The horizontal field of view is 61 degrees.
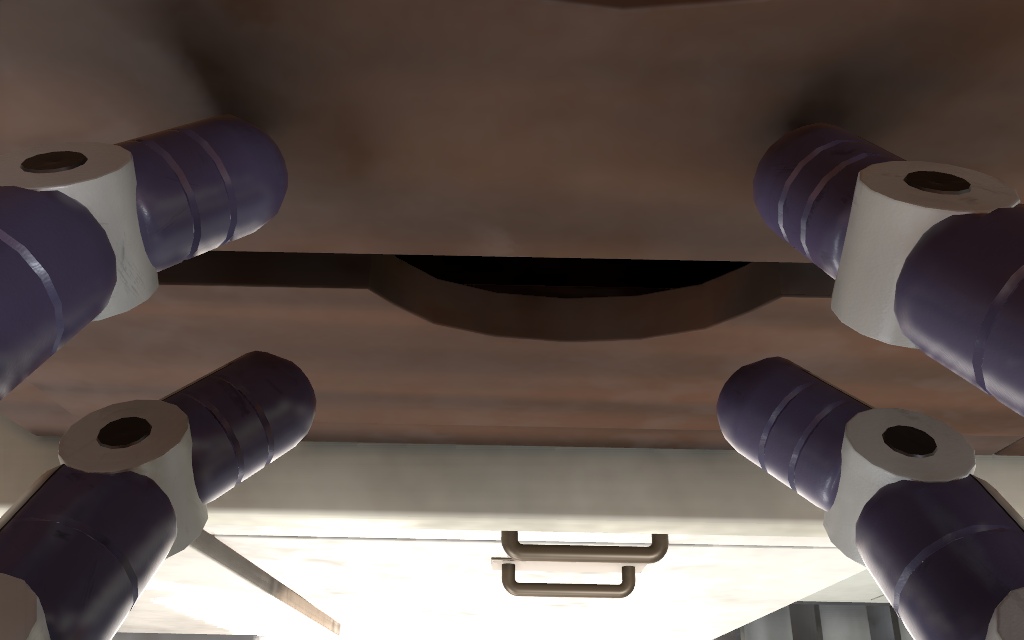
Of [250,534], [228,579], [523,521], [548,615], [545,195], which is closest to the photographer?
[545,195]

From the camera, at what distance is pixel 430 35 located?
6.63 inches

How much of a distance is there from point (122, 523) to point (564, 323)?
17.6cm

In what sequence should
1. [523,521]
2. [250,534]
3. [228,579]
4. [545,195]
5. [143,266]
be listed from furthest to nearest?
[228,579] → [250,534] → [523,521] → [545,195] → [143,266]

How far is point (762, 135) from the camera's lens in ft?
0.64

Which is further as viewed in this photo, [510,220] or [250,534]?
[250,534]

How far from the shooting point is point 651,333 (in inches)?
11.86

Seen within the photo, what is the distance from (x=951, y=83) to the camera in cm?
17.8

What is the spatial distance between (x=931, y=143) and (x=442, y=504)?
0.29 m

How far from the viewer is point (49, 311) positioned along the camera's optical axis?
132 mm

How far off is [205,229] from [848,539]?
0.15 meters

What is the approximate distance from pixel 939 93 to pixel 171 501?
0.597ft

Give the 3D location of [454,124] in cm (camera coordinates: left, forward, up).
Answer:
(1.3, 19.3, 4.4)

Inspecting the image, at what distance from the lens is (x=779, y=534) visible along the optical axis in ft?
1.44

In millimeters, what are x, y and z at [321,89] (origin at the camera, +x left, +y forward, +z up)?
(40, 183, 49)

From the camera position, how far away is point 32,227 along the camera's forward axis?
0.438ft

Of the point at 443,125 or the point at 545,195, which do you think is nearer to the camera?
the point at 443,125

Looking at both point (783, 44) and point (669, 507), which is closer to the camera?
point (783, 44)

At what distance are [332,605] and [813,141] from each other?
82.7cm

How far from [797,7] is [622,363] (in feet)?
0.58

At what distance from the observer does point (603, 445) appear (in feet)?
1.42

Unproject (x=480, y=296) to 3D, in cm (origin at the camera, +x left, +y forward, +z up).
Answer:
(1.1, 30.6, 0.8)

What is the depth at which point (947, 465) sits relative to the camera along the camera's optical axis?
0.17 meters
